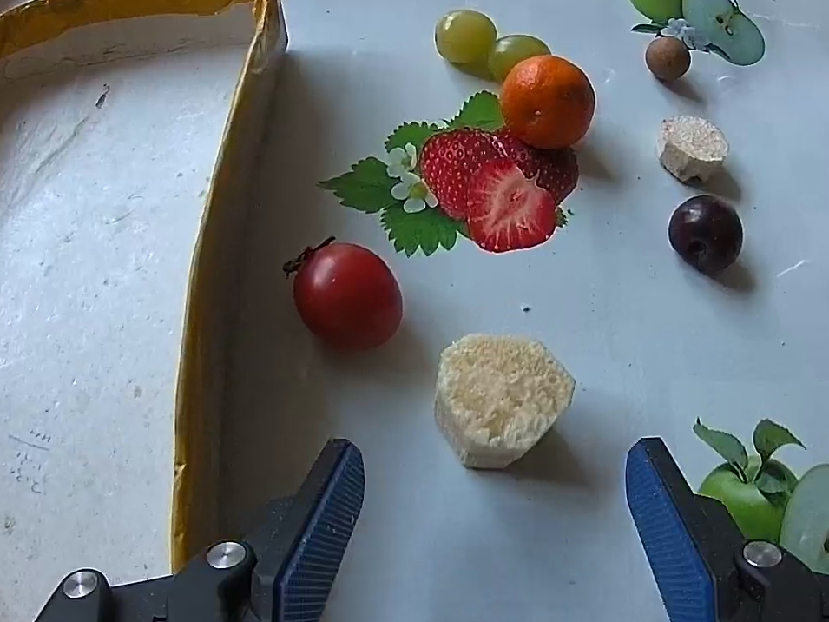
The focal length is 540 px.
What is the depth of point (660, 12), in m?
0.245
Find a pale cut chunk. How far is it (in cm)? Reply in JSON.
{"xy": [503, 389], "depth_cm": 13.3}
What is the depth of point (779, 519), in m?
0.155
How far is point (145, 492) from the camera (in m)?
0.132
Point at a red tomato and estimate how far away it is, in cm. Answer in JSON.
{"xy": [348, 299], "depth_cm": 14.5}
